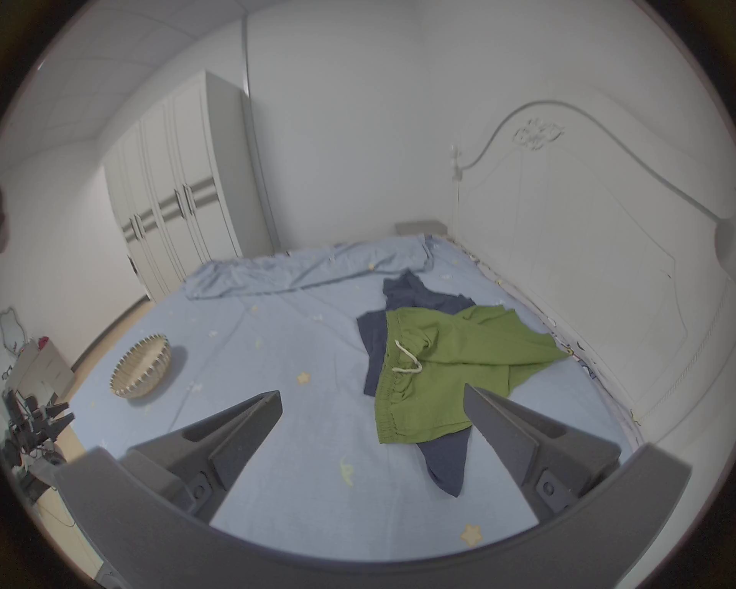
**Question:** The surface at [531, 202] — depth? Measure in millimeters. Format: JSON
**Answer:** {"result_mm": 490}

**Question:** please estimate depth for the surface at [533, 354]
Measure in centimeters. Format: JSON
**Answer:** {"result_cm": 36.5}

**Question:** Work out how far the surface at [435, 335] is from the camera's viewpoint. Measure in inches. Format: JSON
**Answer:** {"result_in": 18.0}

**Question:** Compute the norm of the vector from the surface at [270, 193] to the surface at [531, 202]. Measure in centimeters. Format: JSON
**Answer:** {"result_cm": 187.8}

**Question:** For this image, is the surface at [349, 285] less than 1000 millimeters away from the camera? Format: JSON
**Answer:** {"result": true}

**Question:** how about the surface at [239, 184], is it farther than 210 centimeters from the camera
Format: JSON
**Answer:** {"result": false}

